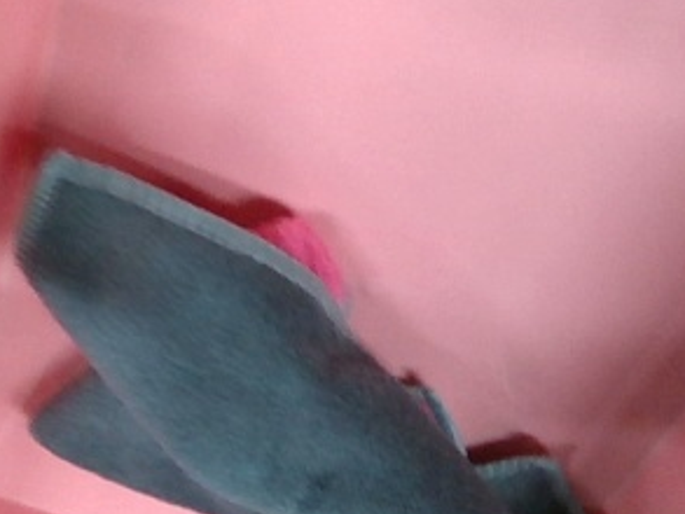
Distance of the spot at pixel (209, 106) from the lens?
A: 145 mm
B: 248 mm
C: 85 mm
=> B
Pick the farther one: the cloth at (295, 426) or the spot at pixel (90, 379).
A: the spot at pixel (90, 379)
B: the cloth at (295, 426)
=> A
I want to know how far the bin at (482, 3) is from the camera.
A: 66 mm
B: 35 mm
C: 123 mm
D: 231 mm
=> D
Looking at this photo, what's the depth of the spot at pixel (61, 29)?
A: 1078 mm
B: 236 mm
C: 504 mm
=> B
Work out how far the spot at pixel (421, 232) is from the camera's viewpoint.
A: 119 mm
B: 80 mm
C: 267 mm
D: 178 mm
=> C
